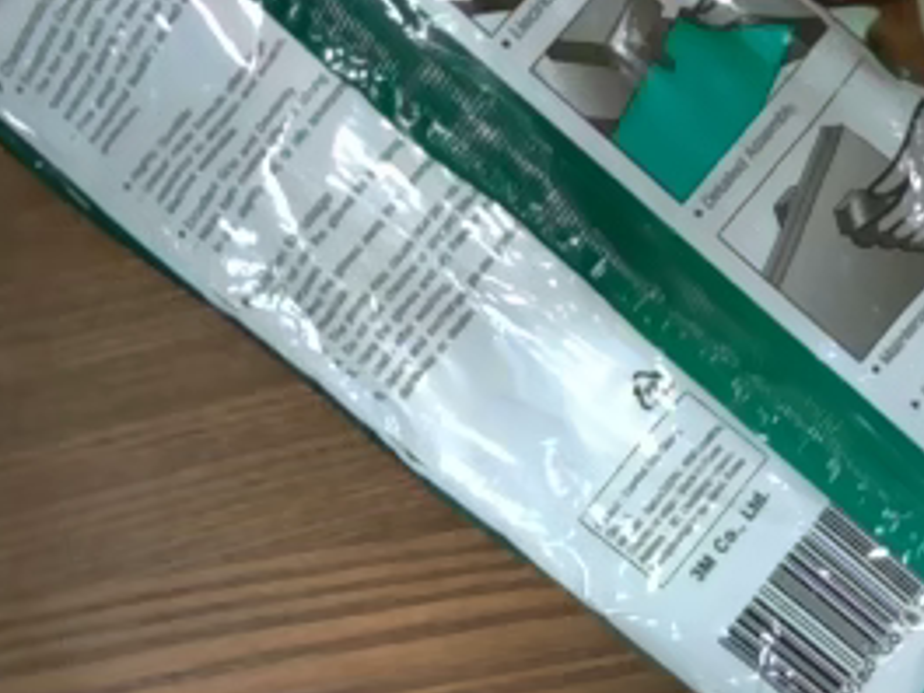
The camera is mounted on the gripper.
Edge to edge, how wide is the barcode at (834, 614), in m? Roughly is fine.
Looks like 0.04 m.
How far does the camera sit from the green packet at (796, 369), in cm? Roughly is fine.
It's about 22 cm away.
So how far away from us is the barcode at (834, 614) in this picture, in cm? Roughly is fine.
Around 23 cm.
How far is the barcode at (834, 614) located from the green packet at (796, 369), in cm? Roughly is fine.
Close to 5 cm.
